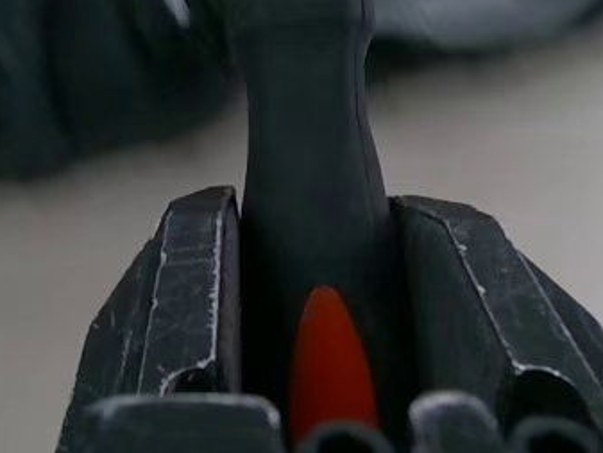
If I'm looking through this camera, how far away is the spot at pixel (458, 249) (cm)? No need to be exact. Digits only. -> 8
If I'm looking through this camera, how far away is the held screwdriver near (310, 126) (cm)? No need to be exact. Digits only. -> 9
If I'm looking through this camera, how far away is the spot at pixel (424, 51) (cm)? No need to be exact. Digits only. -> 24
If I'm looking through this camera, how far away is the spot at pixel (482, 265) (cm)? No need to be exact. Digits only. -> 8
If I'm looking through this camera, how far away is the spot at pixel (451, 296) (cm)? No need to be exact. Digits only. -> 7
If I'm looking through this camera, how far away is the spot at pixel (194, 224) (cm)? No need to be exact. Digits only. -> 8
